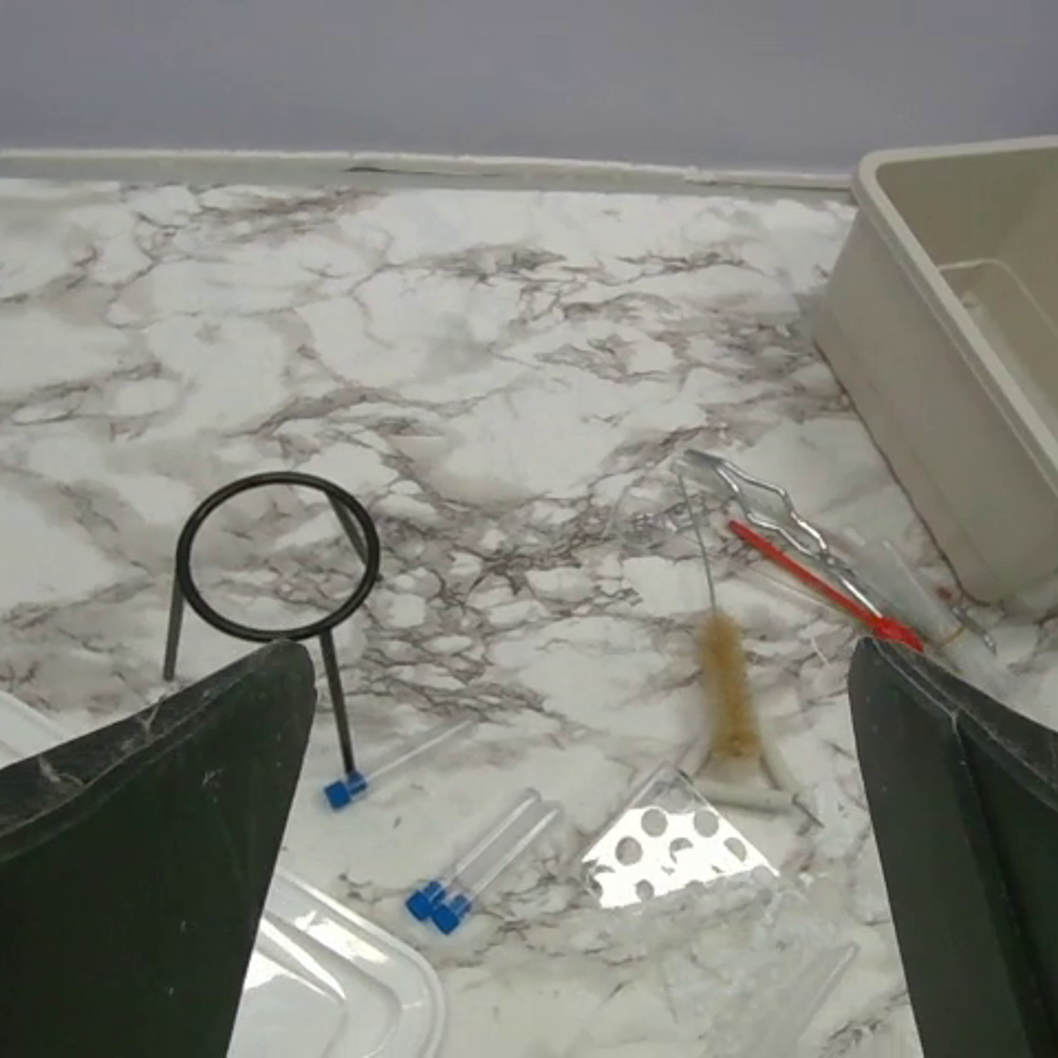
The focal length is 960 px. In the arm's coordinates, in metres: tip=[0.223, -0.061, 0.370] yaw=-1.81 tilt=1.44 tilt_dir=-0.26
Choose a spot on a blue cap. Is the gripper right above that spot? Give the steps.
Blue cap: at (340, 792)
Where the gripper would land: (449, 984)
Offset right in the image ≈ -0.062 m
Offset up in the image ≈ 0.084 m
Image right, in the arm's axes = (cos(yaw), sin(yaw)) = (cos(-1.81), sin(-1.81)) = (-0.237, -0.972)
Image up, in the arm's axes = (-sin(yaw), cos(yaw)) = (0.972, -0.237)
Move = offset right · image right + offset up · image up = -0.062 · (-0.237, -0.972) + 0.084 · (0.972, -0.237) = (0.096, 0.040) m
New position = tip + move = (0.223, -0.061) + (0.096, 0.040) = (0.319, -0.021) m
Length of the move = √(0.096² + 0.040²) = 0.104 m
Lined up (within 0.02 m)? 0.104 ≥ 0.02, so no
